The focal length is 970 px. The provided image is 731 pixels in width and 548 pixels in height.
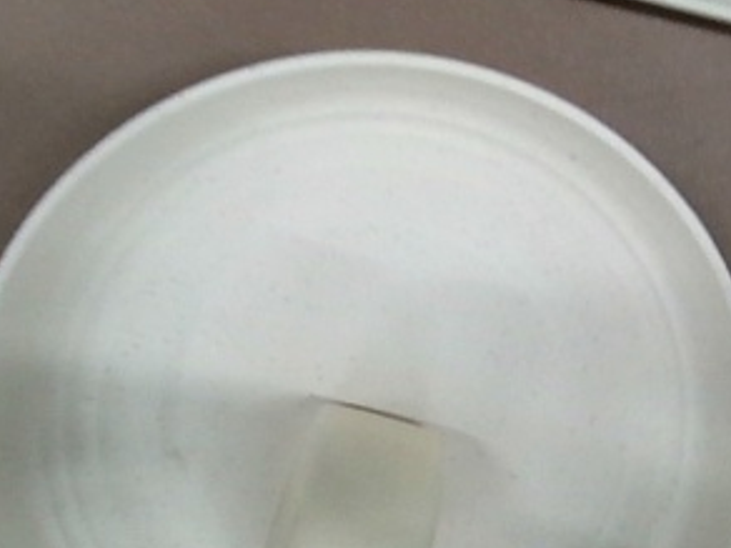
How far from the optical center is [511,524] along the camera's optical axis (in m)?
0.263

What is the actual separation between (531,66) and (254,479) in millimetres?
131

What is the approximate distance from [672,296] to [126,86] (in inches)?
5.83

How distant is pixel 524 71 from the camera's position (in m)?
0.248

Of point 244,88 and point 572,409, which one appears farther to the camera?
point 572,409

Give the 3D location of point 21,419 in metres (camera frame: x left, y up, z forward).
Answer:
(0.085, -0.036, 0.246)

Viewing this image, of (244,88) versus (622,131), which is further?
(622,131)

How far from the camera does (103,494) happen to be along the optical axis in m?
0.259

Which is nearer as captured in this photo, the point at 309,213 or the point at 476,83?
the point at 476,83

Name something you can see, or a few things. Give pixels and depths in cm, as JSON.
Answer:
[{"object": "bun", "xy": [349, 529], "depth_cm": 22.7}, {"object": "plate", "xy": [359, 203], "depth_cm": 24.6}]

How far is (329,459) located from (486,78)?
100 mm

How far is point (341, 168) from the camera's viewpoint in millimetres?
245

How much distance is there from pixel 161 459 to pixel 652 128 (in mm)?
156

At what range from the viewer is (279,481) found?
263mm

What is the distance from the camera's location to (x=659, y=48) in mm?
246

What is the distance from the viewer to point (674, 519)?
0.253 meters

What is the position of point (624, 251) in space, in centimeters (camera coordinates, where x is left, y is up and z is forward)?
(-6.6, 0.6, 24.5)

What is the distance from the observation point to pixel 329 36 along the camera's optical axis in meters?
0.246
